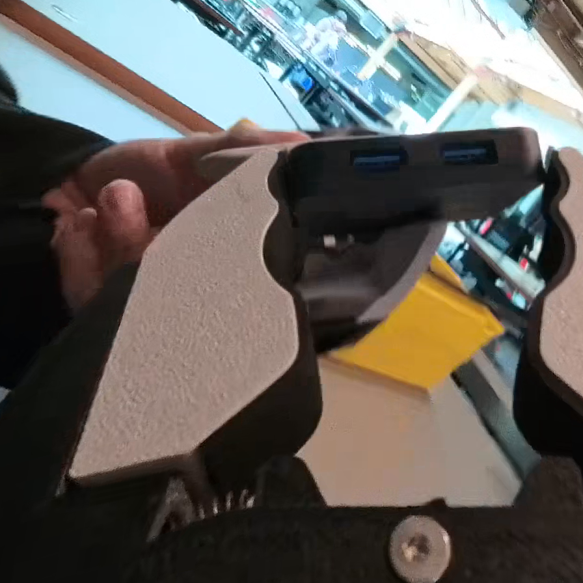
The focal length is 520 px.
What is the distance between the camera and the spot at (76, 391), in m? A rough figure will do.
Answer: 0.08 m.
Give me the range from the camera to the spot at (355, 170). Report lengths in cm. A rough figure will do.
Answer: 12 cm.
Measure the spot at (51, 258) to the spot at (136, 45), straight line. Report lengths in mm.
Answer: 752 mm.
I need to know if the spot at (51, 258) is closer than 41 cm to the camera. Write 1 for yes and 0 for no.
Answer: 1
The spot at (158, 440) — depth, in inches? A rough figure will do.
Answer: 3 in.
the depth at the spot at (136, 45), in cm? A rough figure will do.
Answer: 85 cm.
